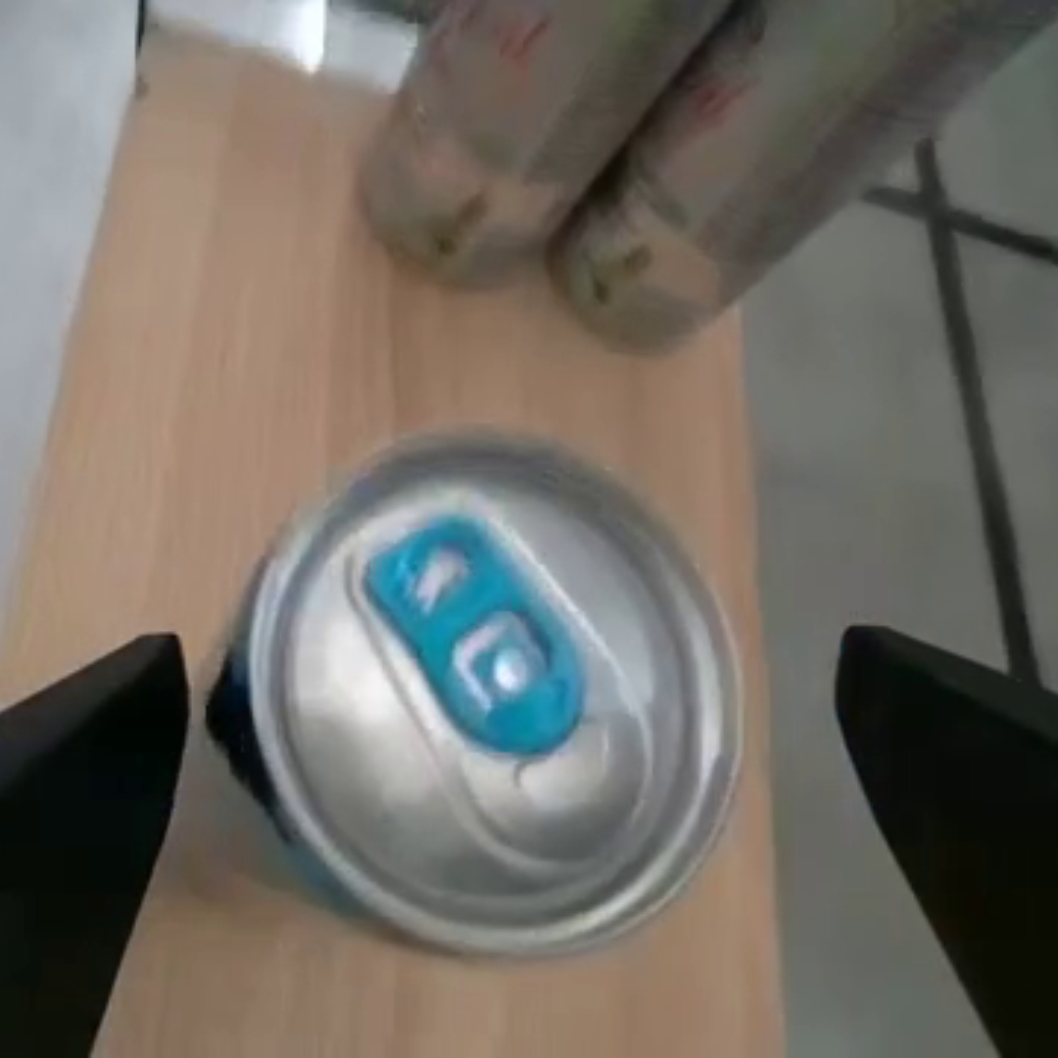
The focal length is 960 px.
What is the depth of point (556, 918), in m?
0.09
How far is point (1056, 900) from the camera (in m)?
0.08
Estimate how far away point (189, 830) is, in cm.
20.2
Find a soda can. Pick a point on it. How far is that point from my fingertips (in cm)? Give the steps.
Where the fingertips would meet: at (508, 688), depth ≈ 10.9 cm
Soda can: at (480, 706), depth ≈ 9.2 cm
Forward = object depth - fingertip depth = 9.2 - 10.9 = -1.7 cm
Right of the fingertips ≈ -0.4 cm
Down from the fingertips ≈ -0.1 cm
Straight-line distance = sqrt(forward^2 + right^2 + down^2) = sqrt((-1.7)^2 + (-0.4)^2 + (-0.1)^2) = 1.7 cm
